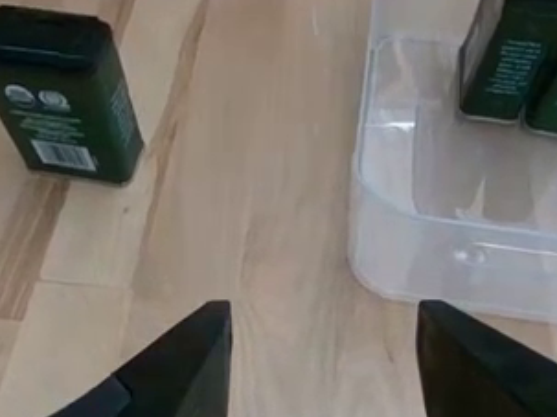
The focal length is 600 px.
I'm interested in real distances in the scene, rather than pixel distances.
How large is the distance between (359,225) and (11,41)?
0.548 feet

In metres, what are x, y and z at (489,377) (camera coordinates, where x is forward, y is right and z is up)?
(0.077, 0.027, -0.022)

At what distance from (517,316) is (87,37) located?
0.221m

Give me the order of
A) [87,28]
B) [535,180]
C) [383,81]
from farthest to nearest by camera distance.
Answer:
1. [383,81]
2. [535,180]
3. [87,28]

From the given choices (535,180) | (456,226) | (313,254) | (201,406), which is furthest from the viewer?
(535,180)

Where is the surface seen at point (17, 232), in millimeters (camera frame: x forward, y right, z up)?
(286, -127, -12)

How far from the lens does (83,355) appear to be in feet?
0.831

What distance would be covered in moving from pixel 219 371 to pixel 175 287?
18.9 centimetres

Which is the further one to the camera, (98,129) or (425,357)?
(98,129)

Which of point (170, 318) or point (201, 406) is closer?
point (201, 406)

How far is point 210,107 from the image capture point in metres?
0.332

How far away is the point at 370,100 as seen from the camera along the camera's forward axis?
336 millimetres

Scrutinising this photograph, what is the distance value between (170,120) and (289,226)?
94mm

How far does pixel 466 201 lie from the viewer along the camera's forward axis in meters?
0.301

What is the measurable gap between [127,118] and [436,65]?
18.3cm

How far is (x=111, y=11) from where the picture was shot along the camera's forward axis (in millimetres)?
374

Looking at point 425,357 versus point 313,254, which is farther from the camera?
point 313,254

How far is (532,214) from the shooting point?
297mm

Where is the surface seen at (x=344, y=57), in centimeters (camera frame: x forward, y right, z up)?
(35.4, 3.9, 8.9)

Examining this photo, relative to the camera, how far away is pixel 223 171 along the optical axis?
308mm

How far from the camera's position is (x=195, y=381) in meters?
0.073

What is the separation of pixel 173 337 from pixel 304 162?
232 mm

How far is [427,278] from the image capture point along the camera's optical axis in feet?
0.842
